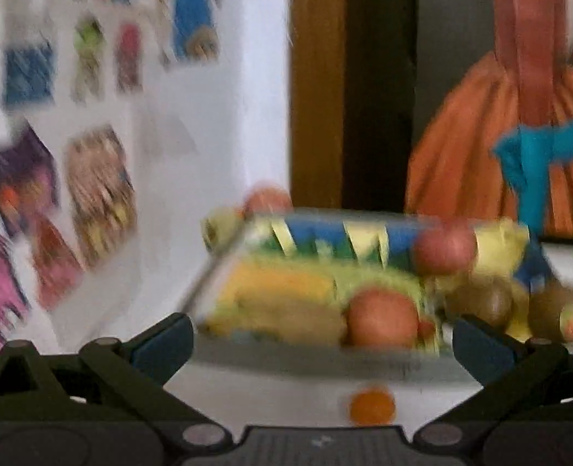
From the viewpoint of this photo, pixel (503,209) is 744 millimetres away.
The segment joining pixel (419,51) and pixel (170,182) has a length of 525 millimetres.
Between pixel (419,51) and pixel (15,110), the more distant from the lens is pixel (419,51).
The estimated depth of pixel (170,182) from the camera is 415 millimetres.
Of pixel (405,208) and pixel (269,163), the one nearer the lens is pixel (269,163).
